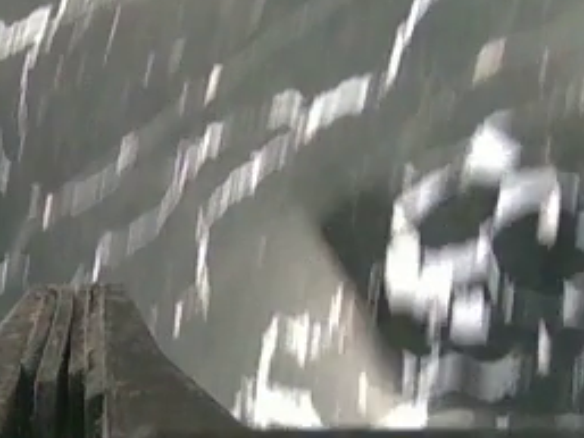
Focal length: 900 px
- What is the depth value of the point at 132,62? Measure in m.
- 0.225 m
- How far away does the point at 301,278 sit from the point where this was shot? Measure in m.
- 0.212 m
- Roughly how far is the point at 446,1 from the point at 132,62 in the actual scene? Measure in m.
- 0.078 m
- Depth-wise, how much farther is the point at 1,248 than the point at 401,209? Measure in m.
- 0.040 m
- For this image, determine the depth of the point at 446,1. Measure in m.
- 0.197 m
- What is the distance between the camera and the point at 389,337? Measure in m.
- 0.206 m
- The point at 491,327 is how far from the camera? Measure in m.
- 0.198 m
